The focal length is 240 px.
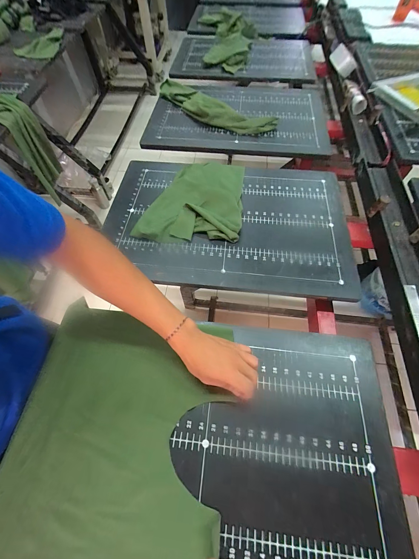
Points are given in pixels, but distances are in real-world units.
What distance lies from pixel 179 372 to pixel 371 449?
0.32 meters

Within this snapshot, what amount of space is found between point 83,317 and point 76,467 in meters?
0.24

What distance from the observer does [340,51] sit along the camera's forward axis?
0.86 meters

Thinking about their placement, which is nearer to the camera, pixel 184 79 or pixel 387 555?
pixel 387 555

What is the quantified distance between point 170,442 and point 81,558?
0.17 metres

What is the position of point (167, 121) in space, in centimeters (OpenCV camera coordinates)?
(-14.0, -52.9, 80.1)

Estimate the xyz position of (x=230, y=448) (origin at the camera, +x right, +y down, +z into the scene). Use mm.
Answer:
(32, 264, 379)

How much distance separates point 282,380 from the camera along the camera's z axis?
426 millimetres

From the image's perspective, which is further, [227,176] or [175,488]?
[227,176]

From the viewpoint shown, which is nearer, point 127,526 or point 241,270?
point 127,526

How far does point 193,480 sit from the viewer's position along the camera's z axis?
1.184 feet

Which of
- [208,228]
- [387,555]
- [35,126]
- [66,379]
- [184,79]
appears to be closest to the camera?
[387,555]

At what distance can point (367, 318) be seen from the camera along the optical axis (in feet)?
4.04

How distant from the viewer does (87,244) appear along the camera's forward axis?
337 millimetres

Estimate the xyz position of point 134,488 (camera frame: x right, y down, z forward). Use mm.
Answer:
(-113, 313, 362)

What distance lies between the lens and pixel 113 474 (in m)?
0.37

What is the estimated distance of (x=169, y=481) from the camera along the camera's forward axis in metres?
0.36

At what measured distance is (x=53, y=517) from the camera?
1.137 feet

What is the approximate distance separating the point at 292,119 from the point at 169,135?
0.41m

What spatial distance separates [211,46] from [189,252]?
1048 millimetres

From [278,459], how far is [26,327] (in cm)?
50.0

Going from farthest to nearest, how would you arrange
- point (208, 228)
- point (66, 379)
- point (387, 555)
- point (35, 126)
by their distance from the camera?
point (35, 126) → point (208, 228) → point (66, 379) → point (387, 555)

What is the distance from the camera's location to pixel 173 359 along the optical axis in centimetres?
43.8
